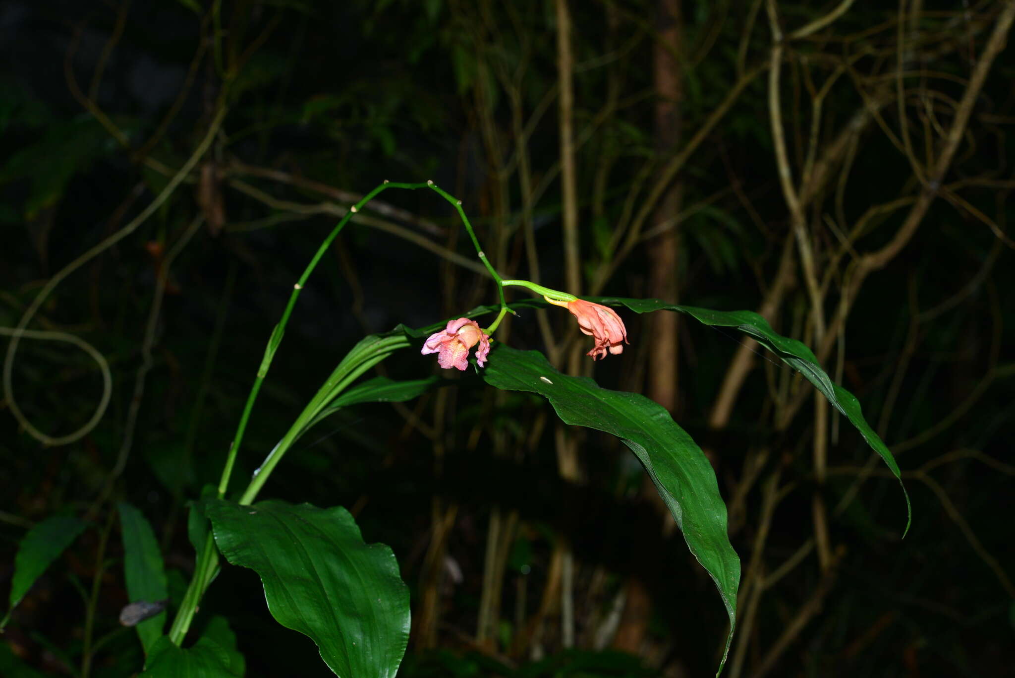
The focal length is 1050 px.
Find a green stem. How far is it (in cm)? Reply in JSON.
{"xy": [315, 404], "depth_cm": 84.8}
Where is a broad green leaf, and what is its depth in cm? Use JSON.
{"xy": [786, 355], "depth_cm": 77.1}
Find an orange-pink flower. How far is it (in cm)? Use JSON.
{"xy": [598, 325], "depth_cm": 76.8}
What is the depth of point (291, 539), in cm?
77.7
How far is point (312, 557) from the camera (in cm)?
76.9
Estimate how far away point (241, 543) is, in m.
0.751
